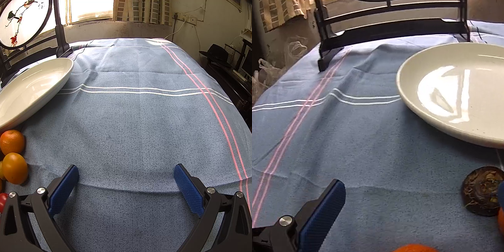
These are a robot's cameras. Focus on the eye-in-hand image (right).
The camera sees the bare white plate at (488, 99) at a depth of 21.2 cm.
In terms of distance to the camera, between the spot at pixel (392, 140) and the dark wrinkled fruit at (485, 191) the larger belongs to the spot at pixel (392, 140).
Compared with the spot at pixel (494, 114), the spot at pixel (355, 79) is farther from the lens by 13.4 cm.
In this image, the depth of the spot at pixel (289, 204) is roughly 16.1 cm.
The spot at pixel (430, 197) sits 14.5 cm from the camera.
